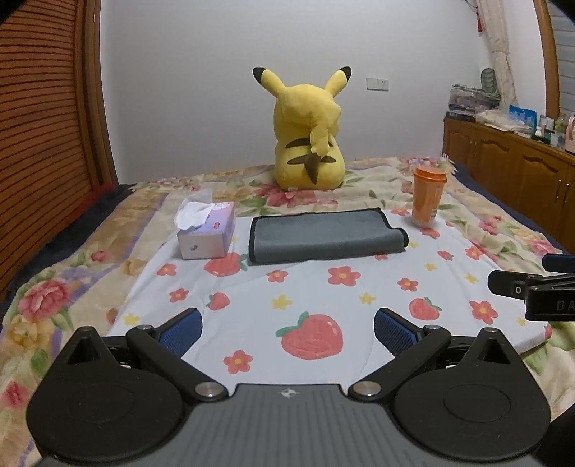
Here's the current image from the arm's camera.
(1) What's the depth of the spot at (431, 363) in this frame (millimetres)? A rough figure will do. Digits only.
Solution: 74
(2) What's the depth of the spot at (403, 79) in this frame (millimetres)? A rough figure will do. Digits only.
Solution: 1530
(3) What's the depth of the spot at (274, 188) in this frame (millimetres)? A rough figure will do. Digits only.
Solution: 910
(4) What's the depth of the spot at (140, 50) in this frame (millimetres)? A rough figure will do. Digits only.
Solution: 1249
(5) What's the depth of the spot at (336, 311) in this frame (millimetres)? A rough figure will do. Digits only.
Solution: 362
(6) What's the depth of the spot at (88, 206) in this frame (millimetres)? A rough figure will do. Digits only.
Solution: 693
